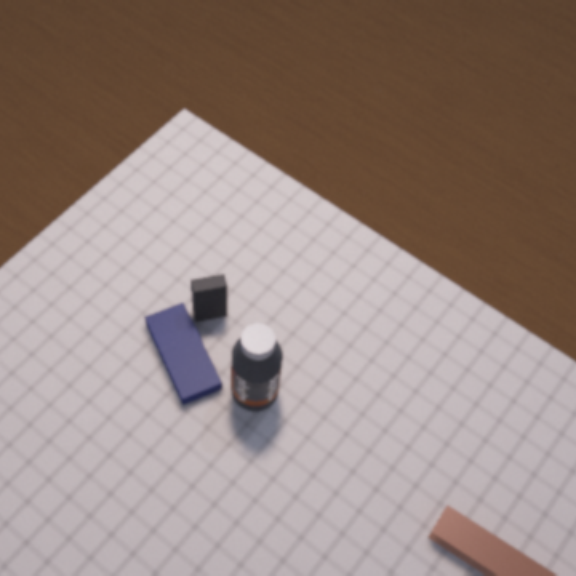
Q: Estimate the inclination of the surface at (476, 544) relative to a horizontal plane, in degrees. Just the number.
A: 0
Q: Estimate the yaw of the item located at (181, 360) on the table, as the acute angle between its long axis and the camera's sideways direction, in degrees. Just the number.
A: 64
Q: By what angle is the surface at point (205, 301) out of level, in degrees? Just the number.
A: 90
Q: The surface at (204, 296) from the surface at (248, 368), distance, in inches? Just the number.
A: 4
